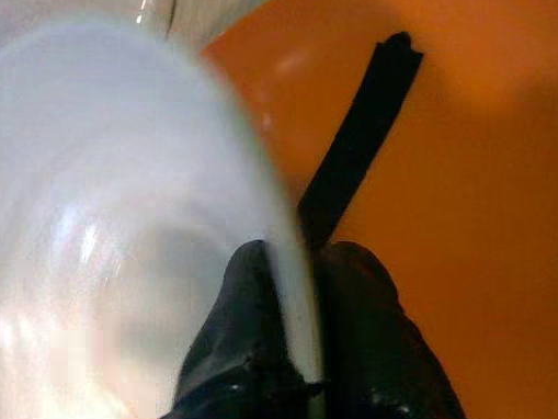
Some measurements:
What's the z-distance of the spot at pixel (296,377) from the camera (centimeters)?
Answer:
6.2 cm from the camera.
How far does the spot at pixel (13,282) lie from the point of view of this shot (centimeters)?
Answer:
About 14.5 cm.
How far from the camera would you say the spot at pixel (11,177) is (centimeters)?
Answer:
I'd estimate 13.7 cm.
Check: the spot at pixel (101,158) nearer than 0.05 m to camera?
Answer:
nope
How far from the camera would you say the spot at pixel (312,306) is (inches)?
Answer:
The spot at pixel (312,306) sits about 2.8 in away.
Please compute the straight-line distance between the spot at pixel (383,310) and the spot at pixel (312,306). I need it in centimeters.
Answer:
They're about 1.1 cm apart.
